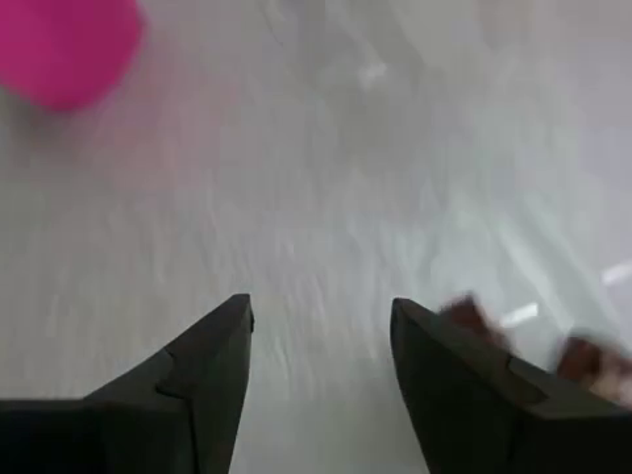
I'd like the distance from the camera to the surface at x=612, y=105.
It's roughly 0.187 meters from the lens.

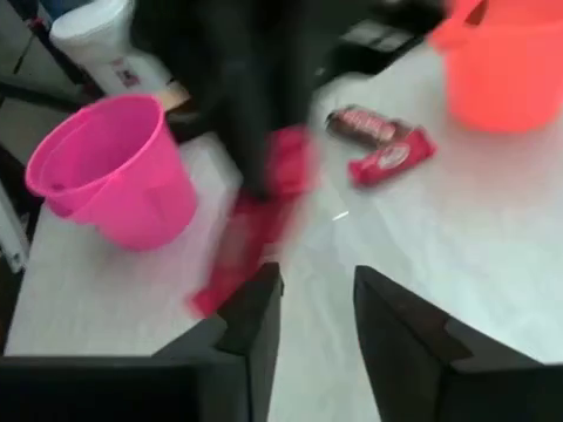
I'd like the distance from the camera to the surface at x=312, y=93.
It's roughly 0.127 meters from the lens.

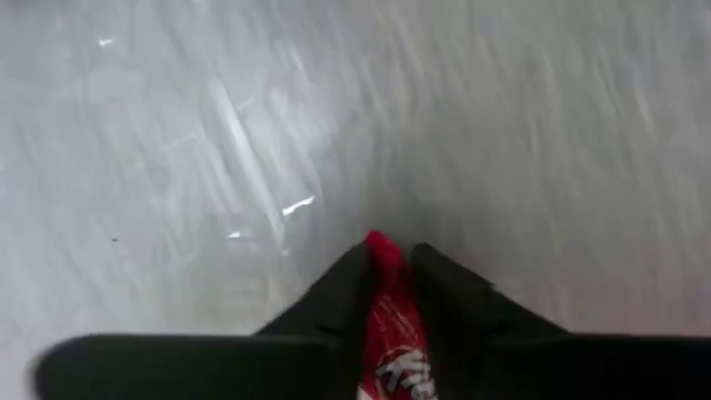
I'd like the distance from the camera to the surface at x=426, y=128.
It's roughly 0.100 meters from the lens.

